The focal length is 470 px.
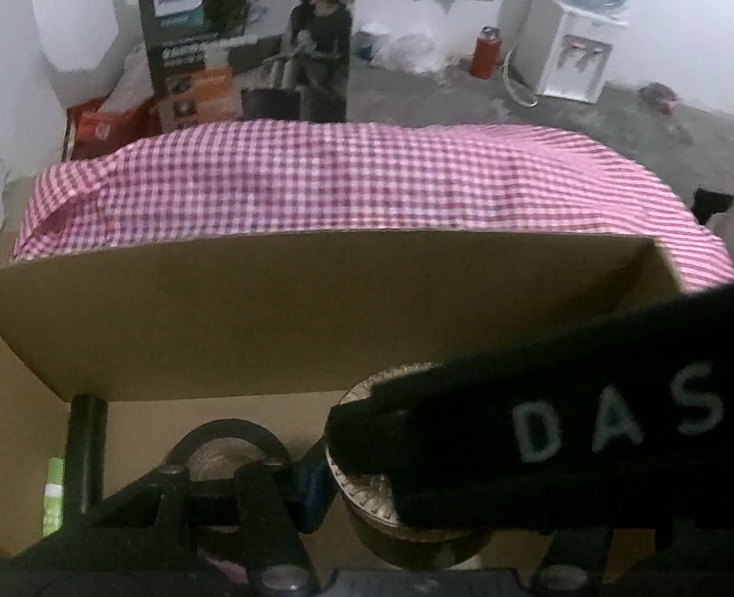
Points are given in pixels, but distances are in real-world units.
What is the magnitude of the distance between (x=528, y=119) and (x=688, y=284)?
1.20 meters

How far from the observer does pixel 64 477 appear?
0.19 meters

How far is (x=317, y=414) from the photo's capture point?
0.789 ft

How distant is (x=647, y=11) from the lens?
4.273 feet

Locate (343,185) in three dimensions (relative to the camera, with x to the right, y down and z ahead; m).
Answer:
(-0.018, -0.080, 0.327)

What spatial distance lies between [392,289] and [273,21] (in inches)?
34.81

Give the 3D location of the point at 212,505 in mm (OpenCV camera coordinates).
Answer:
(-34, 43, 91)

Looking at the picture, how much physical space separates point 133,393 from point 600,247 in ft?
0.80

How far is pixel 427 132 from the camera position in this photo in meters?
0.38

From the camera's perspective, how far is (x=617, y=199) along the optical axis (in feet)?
1.18

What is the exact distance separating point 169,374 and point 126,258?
0.260ft

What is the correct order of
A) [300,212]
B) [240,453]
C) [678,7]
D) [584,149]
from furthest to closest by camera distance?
[678,7] > [584,149] > [300,212] > [240,453]

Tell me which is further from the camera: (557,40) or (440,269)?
(557,40)

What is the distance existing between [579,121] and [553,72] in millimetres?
198

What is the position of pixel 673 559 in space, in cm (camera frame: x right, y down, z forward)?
(4.6, 4.0, 5.2)

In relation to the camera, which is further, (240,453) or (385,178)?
(385,178)

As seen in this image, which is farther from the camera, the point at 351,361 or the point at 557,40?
the point at 557,40

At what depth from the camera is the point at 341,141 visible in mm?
351

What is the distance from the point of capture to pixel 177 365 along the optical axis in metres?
0.22

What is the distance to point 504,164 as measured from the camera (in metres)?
0.36

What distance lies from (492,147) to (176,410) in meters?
0.31

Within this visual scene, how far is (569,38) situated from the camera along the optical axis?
1.27m

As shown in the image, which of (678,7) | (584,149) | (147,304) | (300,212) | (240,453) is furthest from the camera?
(678,7)
